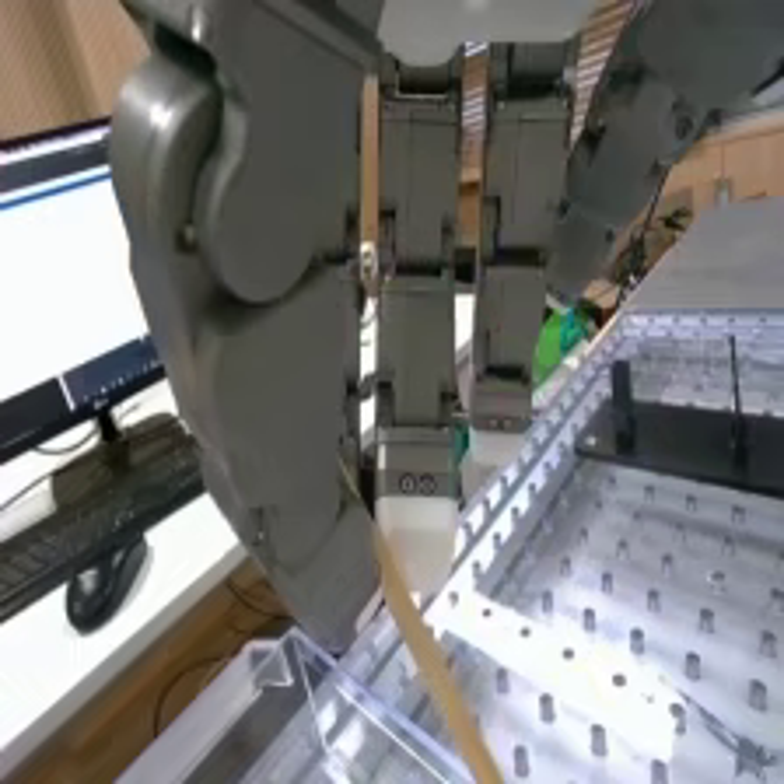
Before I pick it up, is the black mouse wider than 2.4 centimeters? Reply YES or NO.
YES
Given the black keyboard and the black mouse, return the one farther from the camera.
black keyboard
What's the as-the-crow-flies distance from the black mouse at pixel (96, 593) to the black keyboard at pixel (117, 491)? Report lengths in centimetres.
22.2
